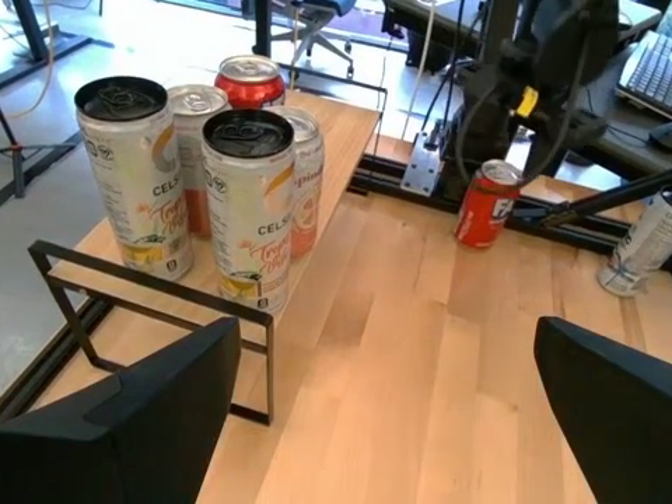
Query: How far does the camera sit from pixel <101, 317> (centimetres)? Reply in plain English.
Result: Seen from the camera, pixel <101, 317> lies at a depth of 51.9 cm.
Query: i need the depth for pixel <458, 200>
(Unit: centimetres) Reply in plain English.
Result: In this image, the depth of pixel <458, 200> is roughly 71.2 cm.
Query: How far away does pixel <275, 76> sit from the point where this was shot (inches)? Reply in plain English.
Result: In camera coordinates, pixel <275, 76> has a depth of 15.3 in.
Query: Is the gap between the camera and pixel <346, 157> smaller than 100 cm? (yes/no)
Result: Yes.
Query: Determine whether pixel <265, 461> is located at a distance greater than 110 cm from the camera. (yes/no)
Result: No.
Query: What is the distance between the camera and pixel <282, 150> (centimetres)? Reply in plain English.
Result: In this image, the depth of pixel <282, 150> is roughly 26.4 cm.
